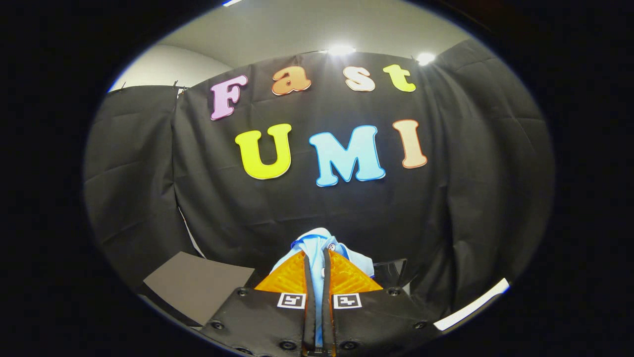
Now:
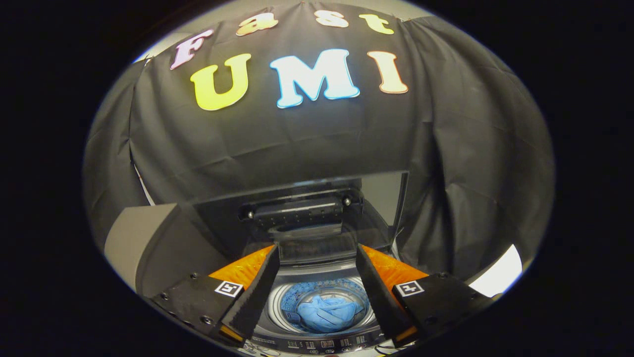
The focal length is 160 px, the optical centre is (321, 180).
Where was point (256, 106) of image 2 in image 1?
[298, 181]
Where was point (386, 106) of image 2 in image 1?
[407, 182]
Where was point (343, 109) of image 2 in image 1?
[371, 190]
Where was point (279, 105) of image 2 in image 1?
[318, 184]
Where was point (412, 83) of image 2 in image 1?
[431, 149]
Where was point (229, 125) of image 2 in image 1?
[274, 195]
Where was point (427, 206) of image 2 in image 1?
[439, 257]
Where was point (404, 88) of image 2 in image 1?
[423, 160]
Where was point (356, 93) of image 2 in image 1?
[382, 174]
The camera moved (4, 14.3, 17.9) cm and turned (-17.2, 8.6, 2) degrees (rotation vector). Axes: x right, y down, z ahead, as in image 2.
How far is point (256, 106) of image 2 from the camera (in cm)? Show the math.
In image 1: (298, 181)
Lens distortion: too large to triangulate
Depth ≈ 57.1 cm
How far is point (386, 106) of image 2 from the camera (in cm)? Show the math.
In image 1: (407, 182)
Lens distortion: too large to triangulate
Depth ≈ 61.6 cm
